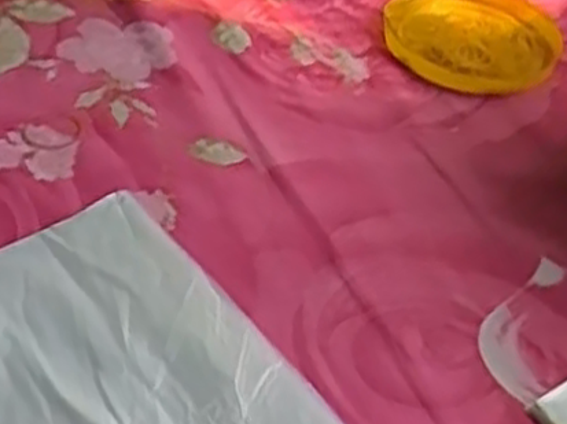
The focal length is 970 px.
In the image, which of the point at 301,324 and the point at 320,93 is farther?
the point at 320,93

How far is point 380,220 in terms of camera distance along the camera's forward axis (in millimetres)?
597

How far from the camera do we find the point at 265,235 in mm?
578

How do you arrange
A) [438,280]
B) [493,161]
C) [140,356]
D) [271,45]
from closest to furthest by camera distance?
[140,356] → [438,280] → [493,161] → [271,45]

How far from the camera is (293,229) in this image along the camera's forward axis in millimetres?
587

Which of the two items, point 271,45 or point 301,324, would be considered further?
point 271,45

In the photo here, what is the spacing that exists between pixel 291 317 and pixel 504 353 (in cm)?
11.6

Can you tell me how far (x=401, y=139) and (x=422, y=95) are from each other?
0.245 ft

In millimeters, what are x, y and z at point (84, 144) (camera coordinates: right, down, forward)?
(-131, -44, 632)

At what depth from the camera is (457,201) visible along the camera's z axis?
617 mm

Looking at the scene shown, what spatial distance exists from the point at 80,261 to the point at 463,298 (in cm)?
21.9

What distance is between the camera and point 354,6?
2.602 feet

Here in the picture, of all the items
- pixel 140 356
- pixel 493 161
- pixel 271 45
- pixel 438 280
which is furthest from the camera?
pixel 271 45

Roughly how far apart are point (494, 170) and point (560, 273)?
93mm

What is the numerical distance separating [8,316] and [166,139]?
18.5 centimetres

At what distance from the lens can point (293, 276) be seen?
558mm

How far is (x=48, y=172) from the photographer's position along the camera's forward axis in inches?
23.86

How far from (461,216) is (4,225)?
0.278 metres

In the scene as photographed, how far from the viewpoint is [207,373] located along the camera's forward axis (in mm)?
491

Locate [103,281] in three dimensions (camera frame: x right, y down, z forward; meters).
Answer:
(-0.100, 0.039, 0.531)

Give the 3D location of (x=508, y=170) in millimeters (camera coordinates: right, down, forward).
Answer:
(149, -27, 655)

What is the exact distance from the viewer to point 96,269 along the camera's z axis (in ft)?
1.769

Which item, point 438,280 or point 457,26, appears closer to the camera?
point 438,280
